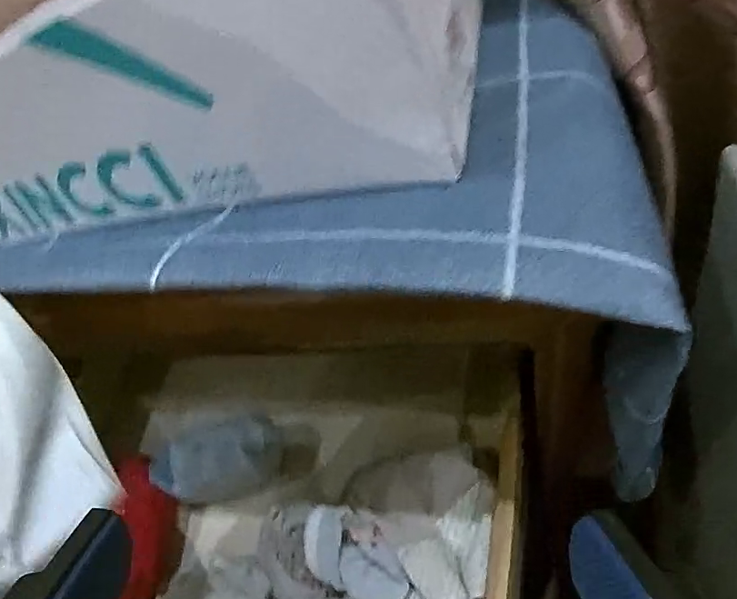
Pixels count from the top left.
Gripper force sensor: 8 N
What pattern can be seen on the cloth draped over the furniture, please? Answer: Thin white crossing lines
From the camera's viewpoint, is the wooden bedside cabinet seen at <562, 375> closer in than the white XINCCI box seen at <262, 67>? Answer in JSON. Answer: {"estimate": false}
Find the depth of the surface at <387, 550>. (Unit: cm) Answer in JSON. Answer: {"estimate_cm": 29.7}
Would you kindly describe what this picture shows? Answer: An open wooden drawer holds several soft, bundled fabric items, beneath a cloth-covered top where a white package with green lettering rests.
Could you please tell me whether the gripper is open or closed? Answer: It is open.
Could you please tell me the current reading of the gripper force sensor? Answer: 8 N
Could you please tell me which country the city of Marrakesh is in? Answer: Morocco
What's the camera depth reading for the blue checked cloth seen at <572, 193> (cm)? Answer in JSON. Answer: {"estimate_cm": 19.0}
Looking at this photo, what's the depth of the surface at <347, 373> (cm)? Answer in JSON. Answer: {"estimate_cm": 45.0}
